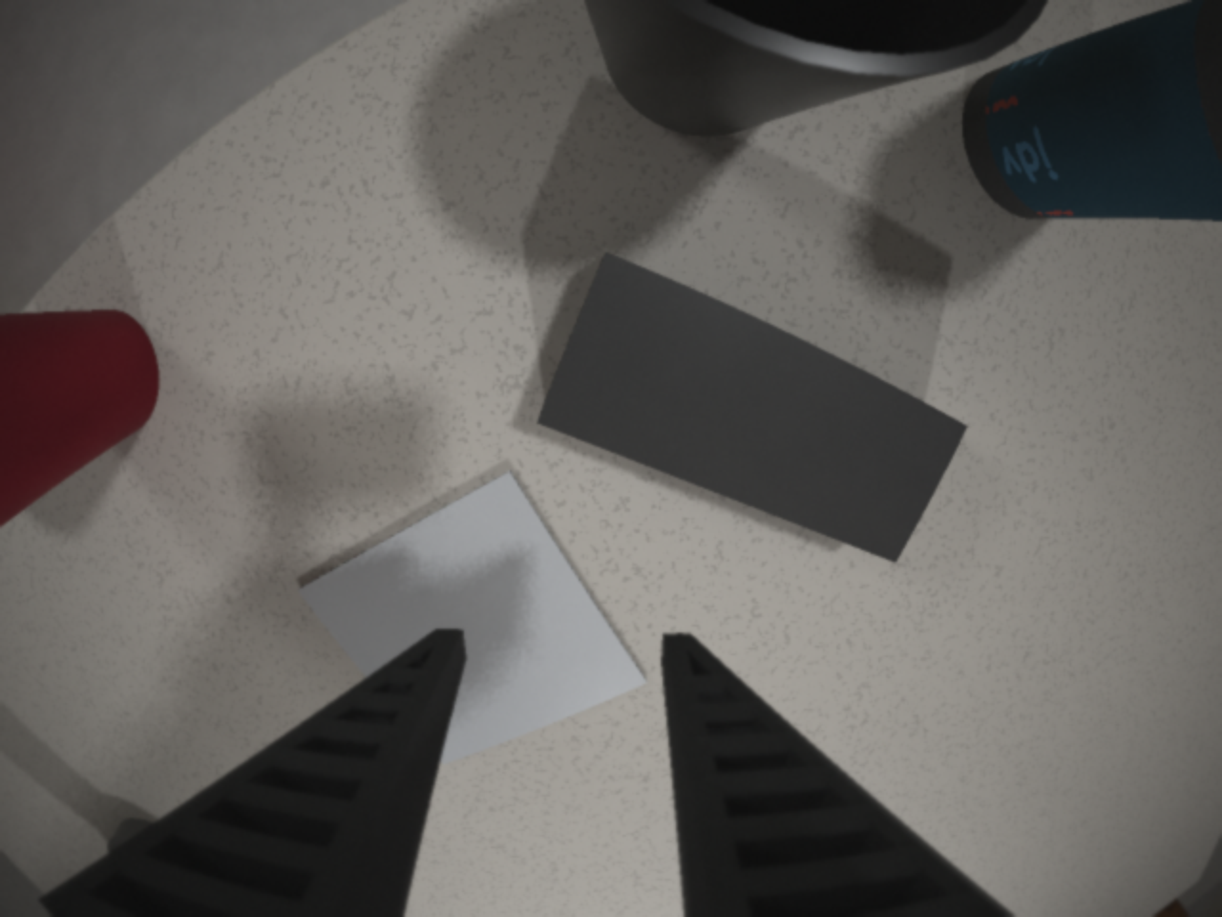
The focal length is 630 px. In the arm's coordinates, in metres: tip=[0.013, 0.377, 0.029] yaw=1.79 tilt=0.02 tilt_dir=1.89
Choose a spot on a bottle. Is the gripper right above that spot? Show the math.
Bottle: pixel (1108, 123)
Where the gripper would land: (575, 464)
Offset right in the picture ≈ 0.130 m
Offset up in the picture ≈ 0.108 m
Picture right, in the arm's axes = (cos(yaw), sin(yaw)) = (cos(1.79), sin(1.79)) = (-0.217, 0.976)
Picture up, in the arm's axes = (-sin(yaw), cos(yaw)) = (-0.976, -0.217)
Move = offset right × picture right + offset up × picture up = 0.130 × (-0.217, 0.976) + 0.108 × (-0.976, -0.217) = (-0.134, 0.103) m
Target = tip + move = (0.013, 0.377) + (-0.134, 0.103) = (-0.121, 0.480) m
Distance to move = √((-0.134)² + 0.103²) = 0.169 m
Lined up (within 0.02 m)? 0.169 ≥ 0.02, so no
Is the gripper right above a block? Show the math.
Block: pixel (747, 411)
Where the gripper would land: (575, 464)
Offset right in the picture ≈ 0.047 m
Offset up in the picture ≈ 0.023 m
Picture right, in the arm's axes = (cos(yaw), sin(yaw)) = (cos(1.79), sin(1.79)) = (-0.217, 0.976)
Picture up, in the arm's axes = (-sin(yaw), cos(yaw)) = (-0.976, -0.217)
Move = offset right × picture right + offset up × picture up = 0.047 × (-0.217, 0.976) + 0.023 × (-0.976, -0.217) = (-0.033, 0.041) m
Target = tip + move = (0.013, 0.377) + (-0.033, 0.041) = (-0.020, 0.418) m
Distance to move = √((-0.033)² + 0.041²) = 0.053 m
Lined up (within 0.02 m)? 0.053 ≥ 0.02, so no
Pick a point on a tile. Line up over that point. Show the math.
Tile: pixel (501, 606)
Where the gripper would land: (575, 464)
Offset right in the picture ≈ -0.027 m
Offset up in the picture ≈ -0.051 m
Picture right, in the arm's axes = (cos(yaw), sin(yaw)) = (cos(1.79), sin(1.79)) = (-0.217, 0.976)
Picture up, in the arm's axes = (-sin(yaw), cos(yaw)) = (-0.976, -0.217)
Move = offset right × picture right + offset up × picture up = -0.027 × (-0.217, 0.976) + (-0.051) × (-0.976, -0.217) = (0.056, -0.015) m
Target = tip + move = (0.013, 0.377) + (0.056, -0.015) = (0.069, 0.362) m
Distance to move = √(0.056² + (-0.015)²) = 0.058 m
Already lined up (within 0.02 m)? 0.058 ≥ 0.02, so no
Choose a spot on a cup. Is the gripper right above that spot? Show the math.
Cup: pixel (67, 396)
Where the gripper would land: (575, 464)
Offset right in the picture ≈ -0.145 m
Offset up in the picture ≈ 0.037 m
Picture right, in the arm's axes = (cos(yaw), sin(yaw)) = (cos(1.79), sin(1.79)) = (-0.217, 0.976)
Picture up, in the arm's axes = (-sin(yaw), cos(yaw)) = (-0.976, -0.217)
Move = offset right × picture right + offset up × picture up = -0.145 × (-0.217, 0.976) + 0.037 × (-0.976, -0.217) = (-0.005, -0.150) m
Target = tip + move = (0.013, 0.377) + (-0.005, -0.150) = (0.008, 0.227) m
Distance to move = √((-0.005)² + (-0.150)²) = 0.150 m
Lined up (within 0.02 m)? 0.150 ≥ 0.02, so no
